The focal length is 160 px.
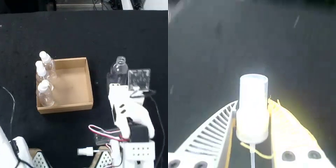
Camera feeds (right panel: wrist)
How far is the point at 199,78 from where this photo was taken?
362mm

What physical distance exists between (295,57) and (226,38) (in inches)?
7.25

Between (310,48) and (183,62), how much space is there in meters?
0.305

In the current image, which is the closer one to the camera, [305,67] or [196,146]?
[196,146]

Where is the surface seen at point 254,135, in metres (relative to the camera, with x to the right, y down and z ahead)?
(0.002, 0.035, 0.109)

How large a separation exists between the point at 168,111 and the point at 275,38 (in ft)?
0.931

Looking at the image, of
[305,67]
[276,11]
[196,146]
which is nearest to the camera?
[196,146]

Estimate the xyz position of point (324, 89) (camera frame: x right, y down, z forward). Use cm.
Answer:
(13.7, 1.0, 29.3)

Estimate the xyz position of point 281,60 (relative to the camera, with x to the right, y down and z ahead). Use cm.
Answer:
(6.4, -5.0, 34.4)

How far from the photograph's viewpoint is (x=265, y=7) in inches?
17.58

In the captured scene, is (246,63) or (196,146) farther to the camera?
(246,63)

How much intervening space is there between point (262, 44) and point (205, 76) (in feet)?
0.498

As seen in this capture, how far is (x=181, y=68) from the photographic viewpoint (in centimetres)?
39.1

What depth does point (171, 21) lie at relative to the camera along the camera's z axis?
0.495 m

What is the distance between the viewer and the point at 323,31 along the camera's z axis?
14.27 inches

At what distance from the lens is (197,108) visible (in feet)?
1.076

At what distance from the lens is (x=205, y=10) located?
489 millimetres

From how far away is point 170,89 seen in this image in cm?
36.6

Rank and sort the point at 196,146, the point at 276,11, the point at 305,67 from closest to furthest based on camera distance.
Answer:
the point at 196,146
the point at 305,67
the point at 276,11

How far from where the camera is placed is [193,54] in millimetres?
406

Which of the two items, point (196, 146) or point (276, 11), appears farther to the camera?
point (276, 11)

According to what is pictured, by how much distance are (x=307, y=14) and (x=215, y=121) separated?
0.397 m

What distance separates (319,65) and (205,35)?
0.299m
